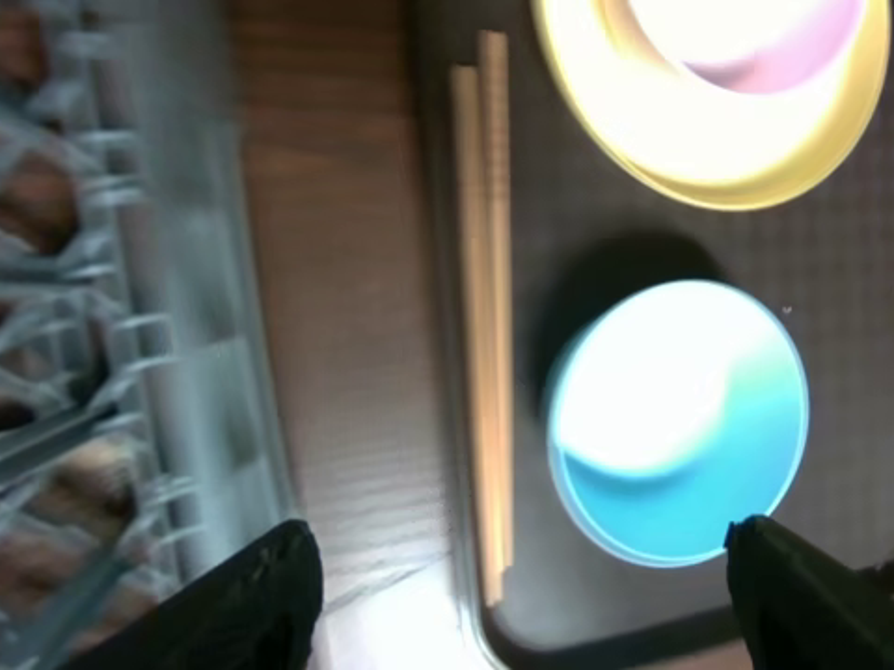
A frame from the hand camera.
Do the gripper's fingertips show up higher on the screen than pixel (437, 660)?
yes
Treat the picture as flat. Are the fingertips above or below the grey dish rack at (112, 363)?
below
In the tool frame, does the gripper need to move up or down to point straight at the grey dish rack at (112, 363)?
down
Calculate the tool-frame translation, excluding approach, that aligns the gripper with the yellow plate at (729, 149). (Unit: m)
right: 0.104 m, up: 0.024 m
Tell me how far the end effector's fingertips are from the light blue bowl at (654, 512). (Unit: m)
0.204 m
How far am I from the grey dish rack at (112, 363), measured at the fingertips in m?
0.201 m
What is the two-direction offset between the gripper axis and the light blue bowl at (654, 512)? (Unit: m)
right: 0.063 m, down: 0.126 m
